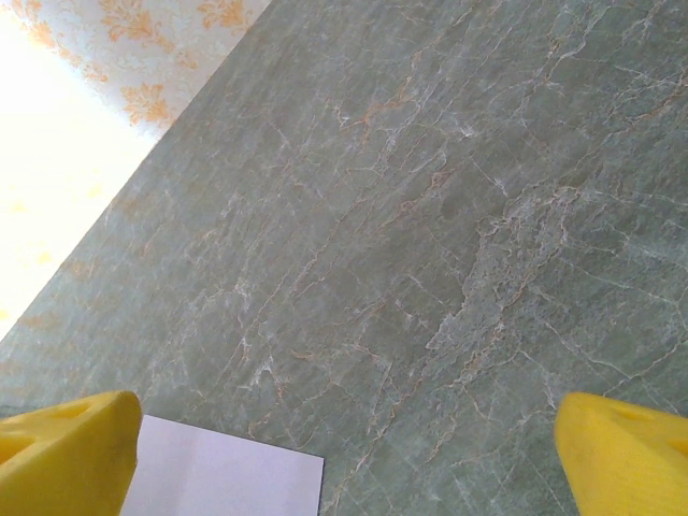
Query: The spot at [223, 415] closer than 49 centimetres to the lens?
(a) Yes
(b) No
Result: a
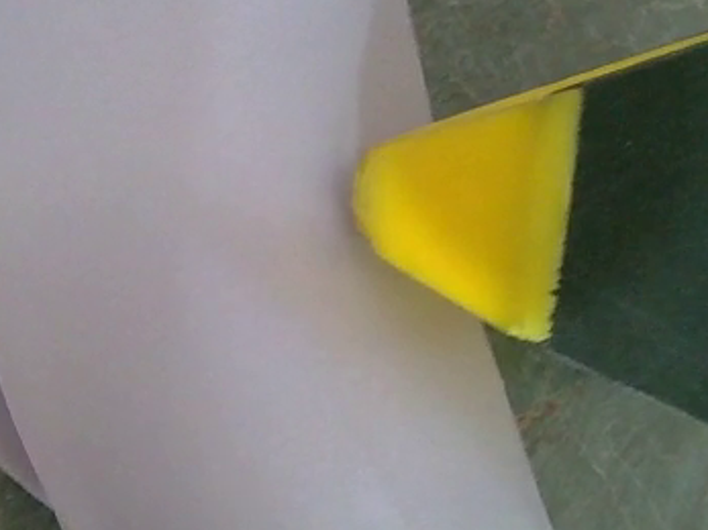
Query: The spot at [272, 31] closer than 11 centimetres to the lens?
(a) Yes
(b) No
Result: b
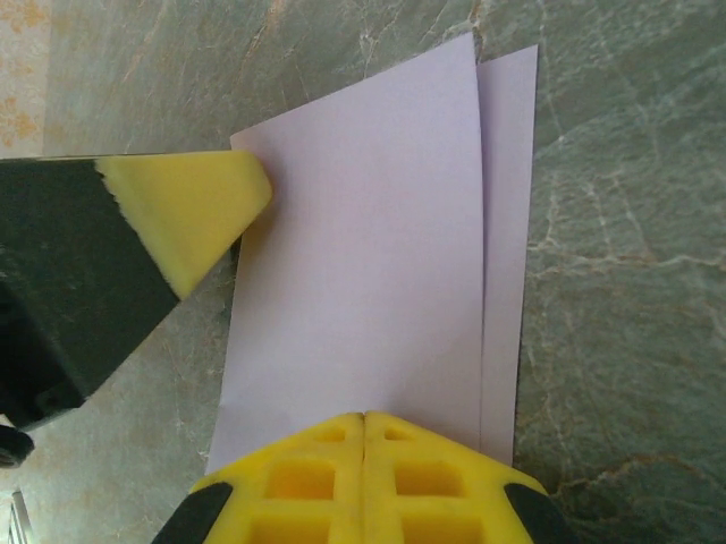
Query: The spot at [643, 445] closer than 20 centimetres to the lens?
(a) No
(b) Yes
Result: b
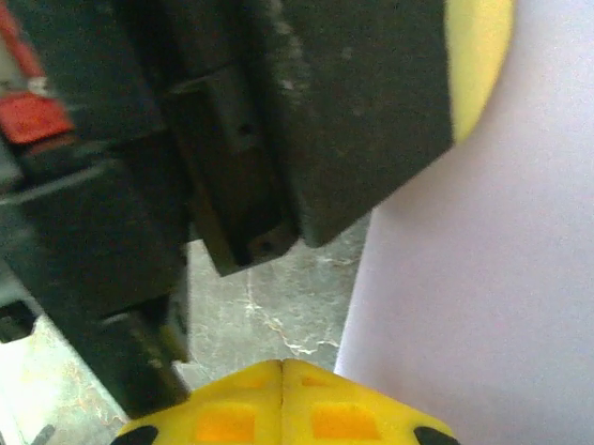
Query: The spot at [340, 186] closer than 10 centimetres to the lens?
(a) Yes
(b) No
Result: a
